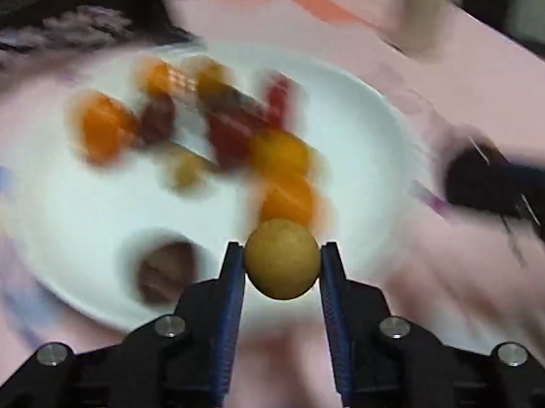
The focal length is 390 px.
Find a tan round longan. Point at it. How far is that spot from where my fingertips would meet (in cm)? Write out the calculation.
Where the fingertips would meet: at (279, 254), depth ≈ 13.1 cm
Tan round longan: at (282, 267), depth ≈ 11.3 cm
Forward = object depth − fingertip depth = 11.3 − 13.1 = -1.8 cm
Right of the fingertips ≈ 0.1 cm
Down from the fingertips ≈ -0.1 cm
Straight-line distance = √(forward² + right² + down²) = √((-1.8)² + 0.1² + (-0.1)²) = 1.8 cm
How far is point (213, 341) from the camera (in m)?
0.078
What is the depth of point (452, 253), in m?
0.218
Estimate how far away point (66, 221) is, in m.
0.207
